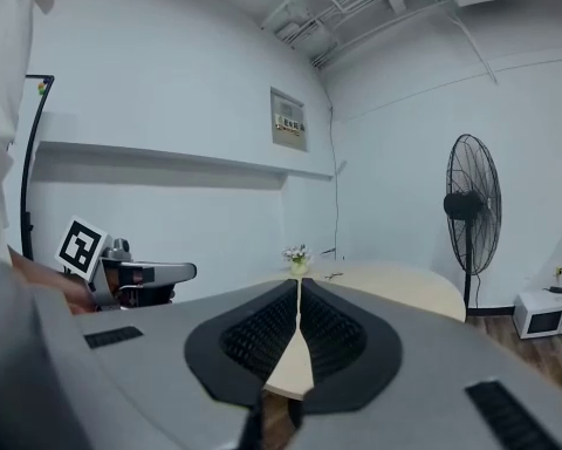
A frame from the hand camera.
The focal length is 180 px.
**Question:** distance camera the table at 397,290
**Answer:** The depth is 0.66 m.

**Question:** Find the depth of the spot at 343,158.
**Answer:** Looks like 1.91 m.

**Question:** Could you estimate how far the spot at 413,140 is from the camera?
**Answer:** The depth is 1.28 m.

